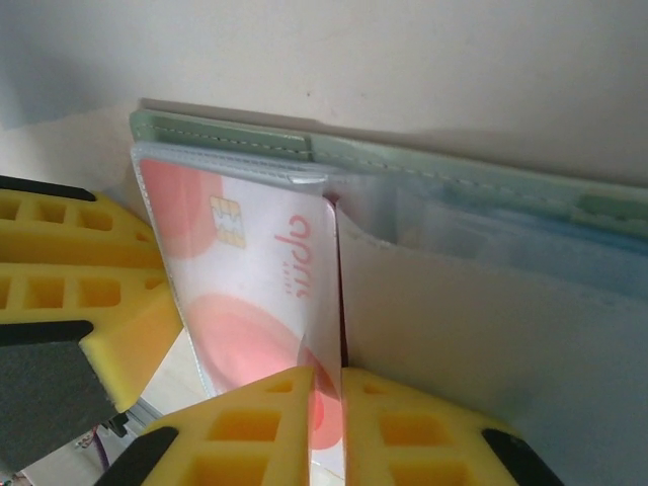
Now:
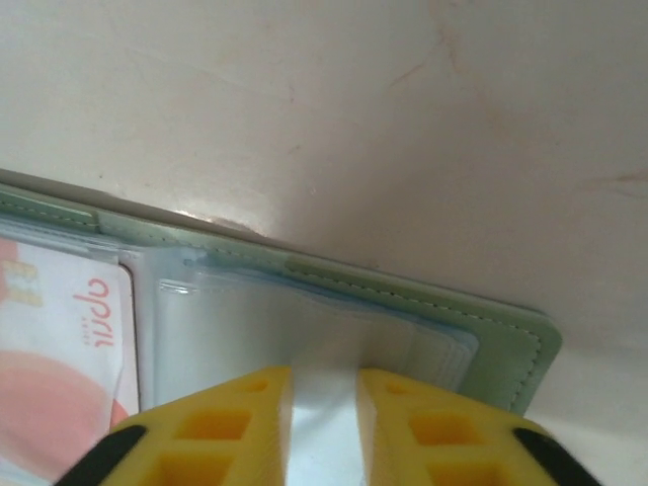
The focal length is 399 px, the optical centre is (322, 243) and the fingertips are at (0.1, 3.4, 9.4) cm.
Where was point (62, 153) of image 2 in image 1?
[269, 71]
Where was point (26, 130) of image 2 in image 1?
[235, 50]
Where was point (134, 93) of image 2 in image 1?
out of view
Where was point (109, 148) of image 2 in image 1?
[318, 52]
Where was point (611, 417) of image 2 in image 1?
out of view
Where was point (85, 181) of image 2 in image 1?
[293, 103]
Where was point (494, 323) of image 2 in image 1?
out of view
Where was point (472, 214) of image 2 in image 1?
out of view
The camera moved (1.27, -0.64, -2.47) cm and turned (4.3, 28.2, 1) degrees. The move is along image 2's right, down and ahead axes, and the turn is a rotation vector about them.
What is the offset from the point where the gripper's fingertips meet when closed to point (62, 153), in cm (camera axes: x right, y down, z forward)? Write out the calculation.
Same point in image 1: (269, 71)
Lens distortion: small
With the camera's turn undone = (269, 71) rotated by (-4.3, -28.2, -1) degrees = (37, 76)
Parallax in y = 76 - 153 = -77 px
Pixels from centre = 76 - 243 = -167 px
Depth = (focal length * move down - pixels from centre * move ahead) / parallax = (399 * (-0.64) - (-167) * (-2.47)) / (-77) = (-255.36 - 412.49) / (-77) = -667.85 / (-77) = 8.7 cm
Right of the camera = (x - centre x) * depth / focal length = (62 - 322) * 8.7 / 399 = -5.7 cm
Down from the camera = (y - centre y) * depth / focal length = (153 - 243) * 8.7 / 399 = -2.0 cm
Offset = (right, down, depth) - fingertips = (-5.7, -2.0, 8.7) - (0.1, 3.4, 9.4) = (-5.8, -5.4, -0.7) cm
Would closing now pinch that exact spot? no
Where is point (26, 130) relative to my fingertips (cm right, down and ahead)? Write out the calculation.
Same point in image 1: (235, 50)
Lens distortion: small
With the camera's turn undone = (235, 50) rotated by (-4.3, -28.2, -1) degrees = (-14, 42)
Parallax in y = 42 - 130 = -88 px
Pixels from centre = 42 - 243 = -201 px
Depth = (focal length * move down - pixels from centre * move ahead) / parallax = (399 * (-0.64) - (-201) * (-2.47)) / (-88) = (-255.36 - 496.47) / (-88) = -751.83 / (-88) = 8.5 cm
Right of the camera = (x - centre x) * depth / focal length = (26 - 322) * 8.5 / 399 = -6.3 cm
Down from the camera = (y - centre y) * depth / focal length = (130 - 243) * 8.5 / 399 = -2.4 cm
Offset = (right, down, depth) - fingertips = (-6.3, -2.4, 8.5) - (0.1, 3.4, 9.4) = (-6.4, -5.8, -0.9) cm
Would closing now pinch that exact spot? no
